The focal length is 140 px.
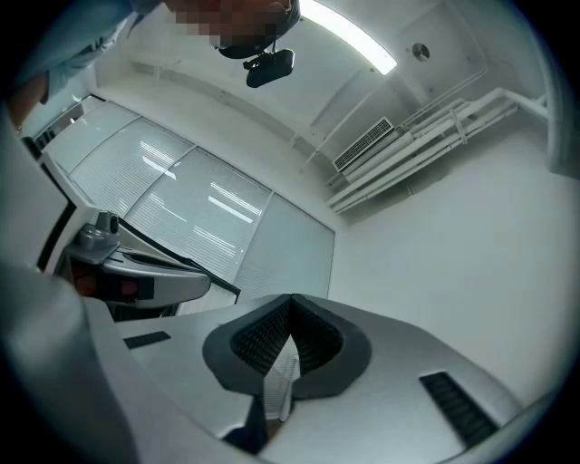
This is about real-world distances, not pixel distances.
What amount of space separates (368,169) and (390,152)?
1.085 ft

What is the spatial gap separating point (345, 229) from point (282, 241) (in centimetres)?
116.4

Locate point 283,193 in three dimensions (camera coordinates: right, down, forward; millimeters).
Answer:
(-109, -424, 1675)

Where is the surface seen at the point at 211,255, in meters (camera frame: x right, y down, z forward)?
(-0.667, 0.230, 1.031)

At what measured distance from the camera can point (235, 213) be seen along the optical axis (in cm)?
127.1

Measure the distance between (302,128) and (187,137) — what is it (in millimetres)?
1536

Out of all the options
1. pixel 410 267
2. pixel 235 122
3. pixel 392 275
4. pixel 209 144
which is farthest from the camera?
pixel 235 122

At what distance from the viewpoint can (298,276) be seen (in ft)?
4.513

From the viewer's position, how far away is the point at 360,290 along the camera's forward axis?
136.3 centimetres

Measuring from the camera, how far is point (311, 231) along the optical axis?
1.708 m

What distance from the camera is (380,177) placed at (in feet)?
4.900

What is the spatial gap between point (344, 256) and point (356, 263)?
24.3 centimetres

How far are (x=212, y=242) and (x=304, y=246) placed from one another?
957mm

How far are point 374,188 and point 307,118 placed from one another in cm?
137.3

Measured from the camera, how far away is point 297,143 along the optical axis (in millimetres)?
2111

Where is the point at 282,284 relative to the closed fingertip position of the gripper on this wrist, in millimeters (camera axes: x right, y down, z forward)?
(-86, 493, 1150)

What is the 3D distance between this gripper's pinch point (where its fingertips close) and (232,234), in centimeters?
120.6

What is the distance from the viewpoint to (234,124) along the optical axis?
65.64 inches

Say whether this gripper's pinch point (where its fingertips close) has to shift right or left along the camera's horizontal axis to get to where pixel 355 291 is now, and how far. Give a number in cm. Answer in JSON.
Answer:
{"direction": "right", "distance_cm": 73.4}

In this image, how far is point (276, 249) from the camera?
1.365 metres

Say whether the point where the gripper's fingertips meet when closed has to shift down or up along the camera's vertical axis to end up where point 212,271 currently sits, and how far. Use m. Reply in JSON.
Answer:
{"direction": "down", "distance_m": 0.304}

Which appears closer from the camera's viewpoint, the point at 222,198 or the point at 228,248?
the point at 228,248

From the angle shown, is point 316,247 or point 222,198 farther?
point 316,247

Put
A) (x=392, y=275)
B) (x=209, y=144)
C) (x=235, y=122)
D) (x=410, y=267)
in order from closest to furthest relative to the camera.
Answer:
(x=410, y=267) → (x=392, y=275) → (x=209, y=144) → (x=235, y=122)

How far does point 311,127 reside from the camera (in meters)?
1.765

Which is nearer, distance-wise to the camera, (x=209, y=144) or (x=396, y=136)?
(x=396, y=136)

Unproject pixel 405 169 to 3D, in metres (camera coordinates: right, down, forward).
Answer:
(1.265, -0.642, 1.201)
